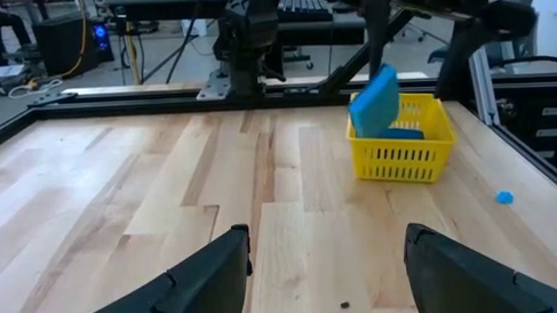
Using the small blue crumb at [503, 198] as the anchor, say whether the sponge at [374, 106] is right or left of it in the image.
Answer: left
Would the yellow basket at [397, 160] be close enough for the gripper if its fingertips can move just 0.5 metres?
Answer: yes
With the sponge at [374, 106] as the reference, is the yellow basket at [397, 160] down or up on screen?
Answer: down
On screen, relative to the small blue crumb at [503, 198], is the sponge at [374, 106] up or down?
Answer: up
